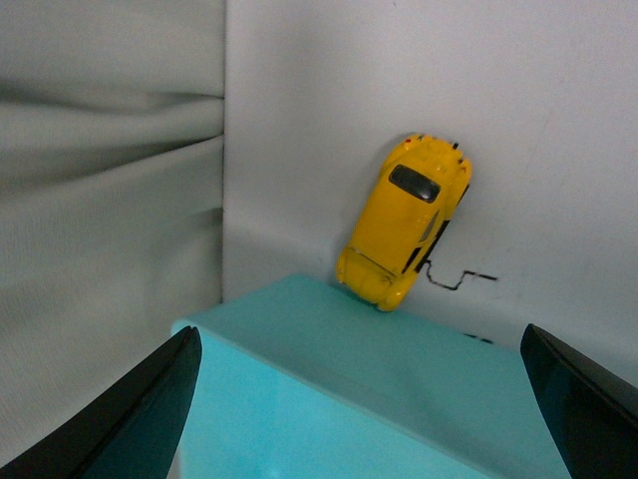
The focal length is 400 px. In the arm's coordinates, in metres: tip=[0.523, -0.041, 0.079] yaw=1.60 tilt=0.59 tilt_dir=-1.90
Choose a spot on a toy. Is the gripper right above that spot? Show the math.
Toy: at (405, 220)
Going straight down, the gripper lands at: (476, 212)
Gap right in the picture ≈ -0.028 m
Gap up in the picture ≈ 0.000 m
Picture right, in the arm's axes = (cos(yaw), sin(yaw)) = (cos(1.60), sin(1.60)) = (-0.029, 1.000)
Picture up, in the arm's axes = (-sin(yaw), cos(yaw)) = (-1.000, -0.029)
Move = gap right * picture right + gap up * picture up = -0.028 * (-0.029, 1.000) + 0.000 * (-1.000, -0.029) = (0.001, -0.028) m
Target = tip + move = (0.523, -0.041) + (0.001, -0.028) = (0.524, -0.069) m
Distance to move = sqrt(0.001^2 + (-0.028)^2) = 0.028 m
Lined up (within 0.02 m)? 0.028 >= 0.02, so no
